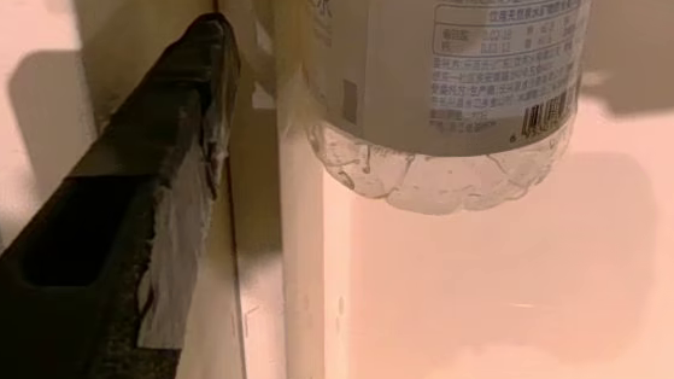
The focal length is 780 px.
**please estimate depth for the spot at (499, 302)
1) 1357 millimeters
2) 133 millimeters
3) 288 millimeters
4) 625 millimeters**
3

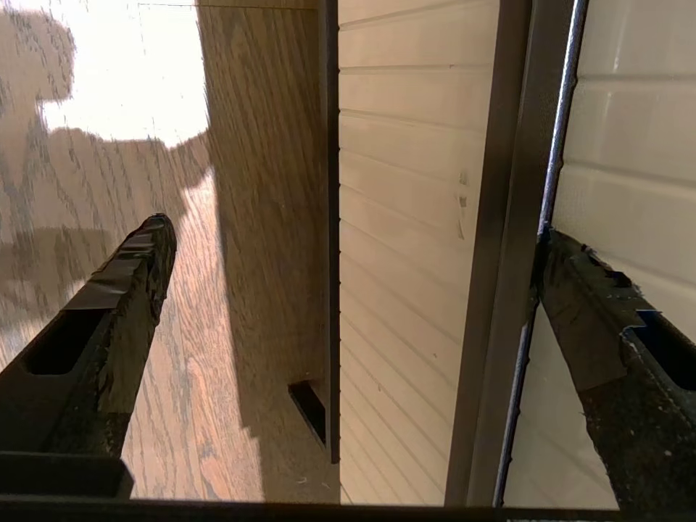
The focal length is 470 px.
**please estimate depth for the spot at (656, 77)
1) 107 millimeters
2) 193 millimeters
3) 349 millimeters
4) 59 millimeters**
1

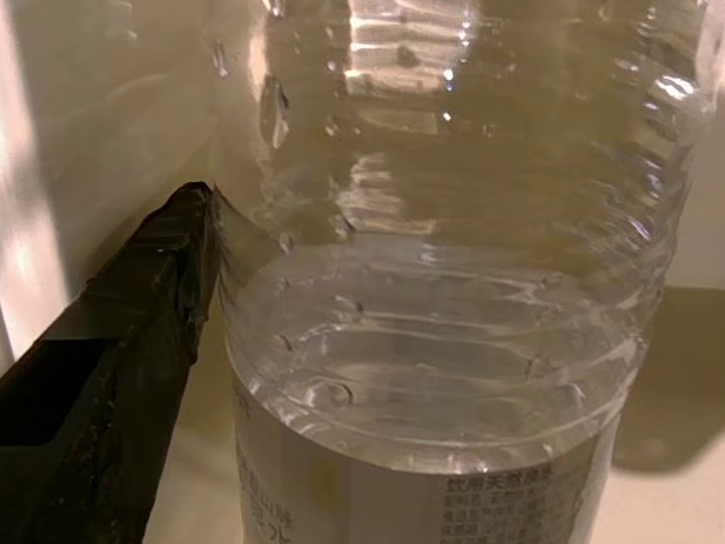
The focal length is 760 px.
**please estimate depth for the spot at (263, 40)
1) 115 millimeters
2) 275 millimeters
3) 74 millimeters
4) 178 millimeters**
1

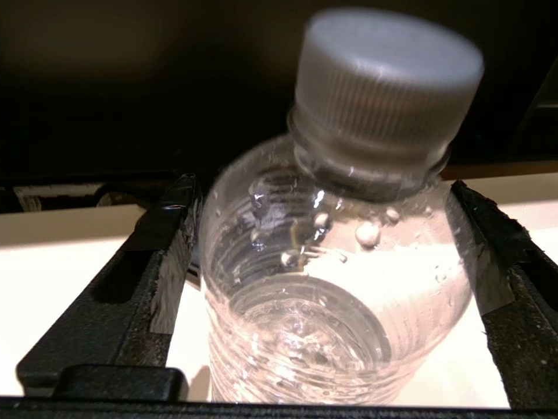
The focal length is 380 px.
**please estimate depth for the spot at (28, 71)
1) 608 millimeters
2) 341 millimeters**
2

